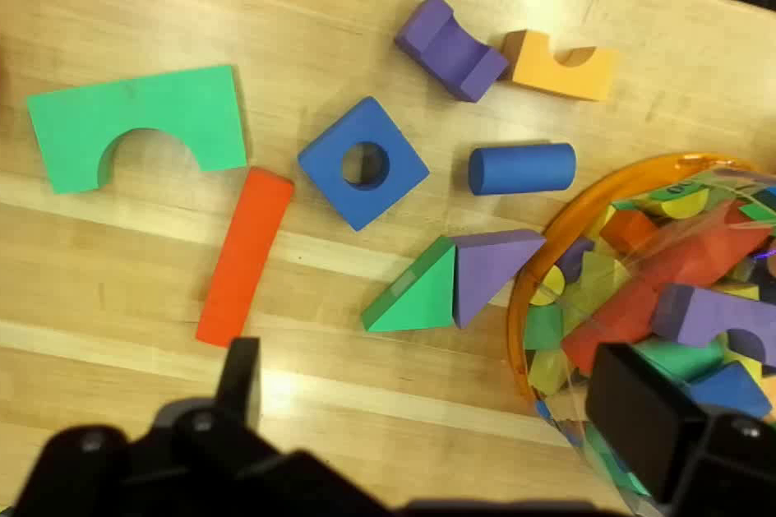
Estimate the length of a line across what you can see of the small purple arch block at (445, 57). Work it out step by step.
Real size ≈ 4.1 cm
Edges: (429, 75), (468, 33)
Size in the image = √((468 - 429)² + (75 - 33)²) = 57 px
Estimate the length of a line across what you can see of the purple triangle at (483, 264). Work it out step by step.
Real size ≈ 5.7 cm
Edges: (454, 237), (504, 284)
Size in the image = √((504 - 454)² + (284 - 237)²) = 69 px
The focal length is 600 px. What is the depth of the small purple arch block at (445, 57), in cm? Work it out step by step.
Depth = focal length · real size / size in the image = 600 · 4.1 / 57 = 43.2 cm
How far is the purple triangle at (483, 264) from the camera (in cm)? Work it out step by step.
Depth = focal length · real size / size in the image = 600 · 5.7 / 69 = 49.6 cm
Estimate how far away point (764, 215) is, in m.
0.387
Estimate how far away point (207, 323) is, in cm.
50.5
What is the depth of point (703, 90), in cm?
49.9
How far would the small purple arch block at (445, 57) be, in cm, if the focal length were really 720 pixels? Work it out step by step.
Depth = focal length · real size / size in the image = 720 · 4.1 / 57 = 51.8 cm
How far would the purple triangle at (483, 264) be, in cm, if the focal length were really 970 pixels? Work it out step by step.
Depth = focal length · real size / size in the image = 970 · 5.7 / 69 = 80.1 cm
